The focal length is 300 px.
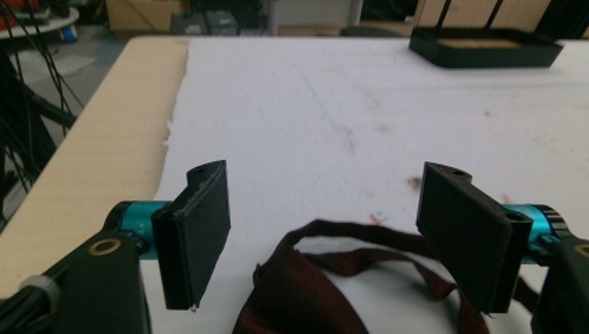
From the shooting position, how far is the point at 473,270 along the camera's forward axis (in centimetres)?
7.6

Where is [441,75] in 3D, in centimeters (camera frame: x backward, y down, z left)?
(-38.5, -11.7, -18.8)

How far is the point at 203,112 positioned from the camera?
0.28 metres

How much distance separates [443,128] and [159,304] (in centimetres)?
26.7

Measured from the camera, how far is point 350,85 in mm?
344

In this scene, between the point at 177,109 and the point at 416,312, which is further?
the point at 177,109

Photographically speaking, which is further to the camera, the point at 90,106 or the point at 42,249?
the point at 90,106

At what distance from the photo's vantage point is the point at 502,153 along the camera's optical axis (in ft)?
0.84

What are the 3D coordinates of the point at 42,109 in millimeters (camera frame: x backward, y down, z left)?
(-863, -167, 729)

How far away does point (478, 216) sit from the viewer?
0.242 feet

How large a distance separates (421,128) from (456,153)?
4.1 cm

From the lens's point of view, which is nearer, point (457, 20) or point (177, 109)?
point (177, 109)

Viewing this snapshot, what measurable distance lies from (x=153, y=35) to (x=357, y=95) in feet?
7.62

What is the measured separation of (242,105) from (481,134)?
8.91 inches

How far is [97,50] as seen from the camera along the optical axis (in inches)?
82.06

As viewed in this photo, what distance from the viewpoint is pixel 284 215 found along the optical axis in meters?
0.19

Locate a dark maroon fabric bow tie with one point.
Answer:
(327, 285)

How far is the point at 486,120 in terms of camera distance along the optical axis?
30.1cm
